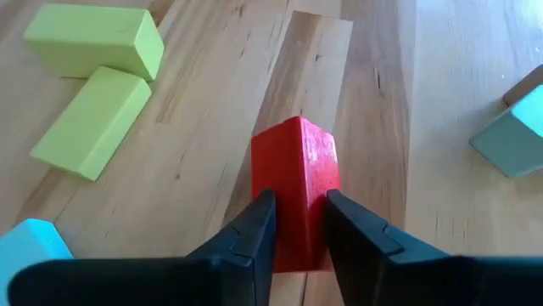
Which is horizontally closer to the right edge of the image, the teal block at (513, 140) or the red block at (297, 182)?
The teal block

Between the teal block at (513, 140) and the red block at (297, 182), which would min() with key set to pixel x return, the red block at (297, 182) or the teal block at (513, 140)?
The red block

